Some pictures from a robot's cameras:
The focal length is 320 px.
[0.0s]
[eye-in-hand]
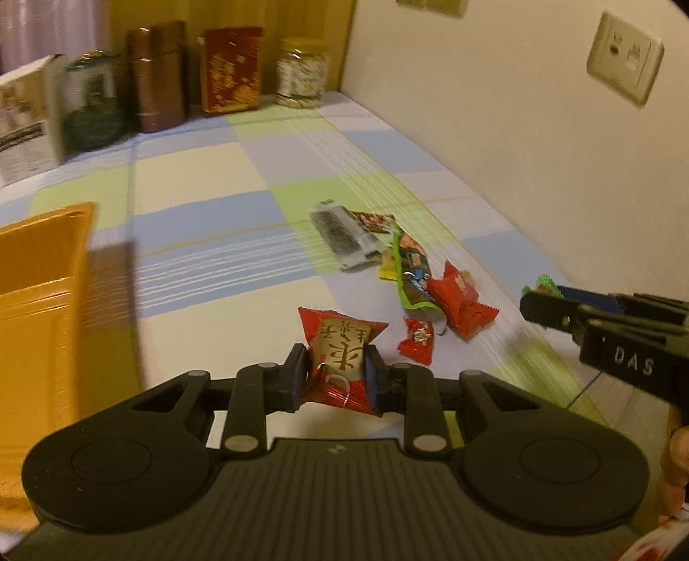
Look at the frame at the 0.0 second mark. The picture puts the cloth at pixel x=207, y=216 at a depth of 32.9 cm.
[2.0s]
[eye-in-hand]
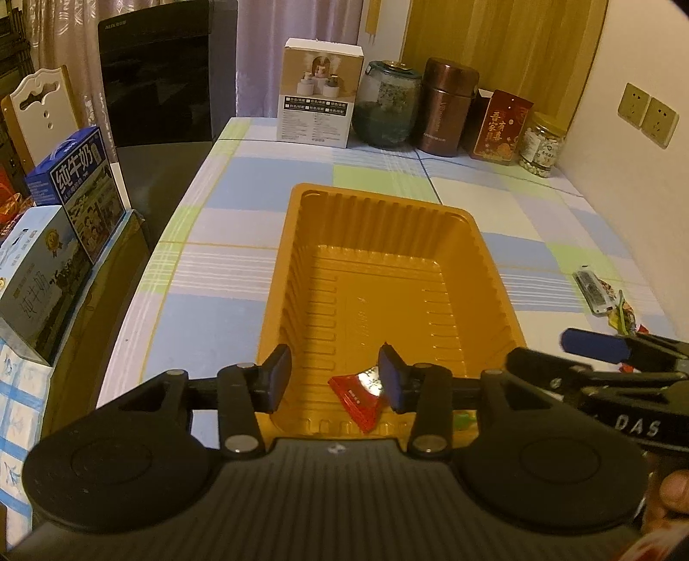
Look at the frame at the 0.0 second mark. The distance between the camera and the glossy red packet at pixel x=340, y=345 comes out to 14.2 cm.
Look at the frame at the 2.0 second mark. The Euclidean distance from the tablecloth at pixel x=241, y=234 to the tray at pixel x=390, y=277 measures 18.2 cm.
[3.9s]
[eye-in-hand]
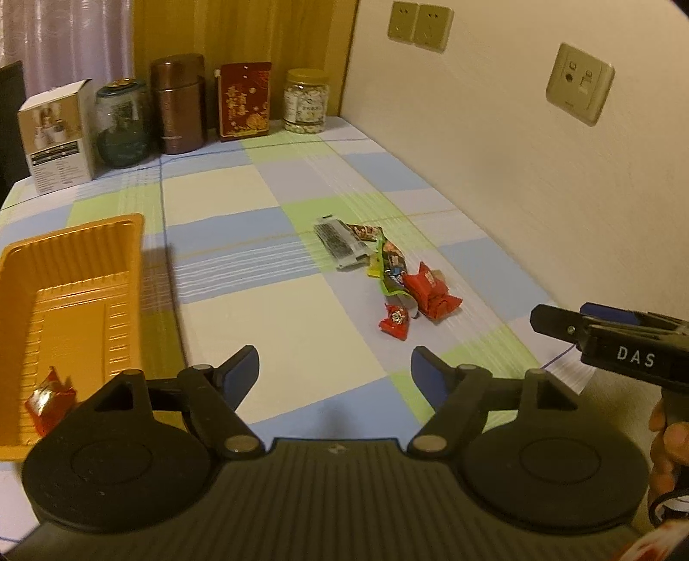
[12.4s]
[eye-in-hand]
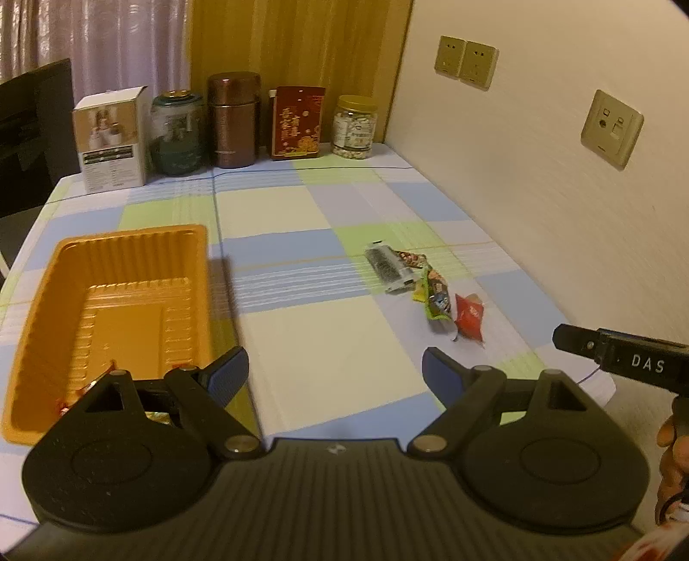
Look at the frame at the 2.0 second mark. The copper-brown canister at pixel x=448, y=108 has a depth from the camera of 54.3 cm.
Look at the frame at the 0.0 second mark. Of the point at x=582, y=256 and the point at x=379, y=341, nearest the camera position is the point at x=379, y=341.
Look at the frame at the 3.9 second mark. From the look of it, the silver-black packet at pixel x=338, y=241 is 39.5 cm from the camera.
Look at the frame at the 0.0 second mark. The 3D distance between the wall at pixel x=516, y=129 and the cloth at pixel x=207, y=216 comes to 40.9 cm.
